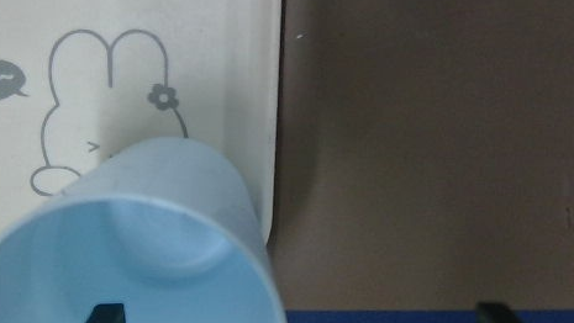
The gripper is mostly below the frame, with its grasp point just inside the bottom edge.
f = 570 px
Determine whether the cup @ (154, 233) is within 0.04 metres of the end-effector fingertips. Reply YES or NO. NO.
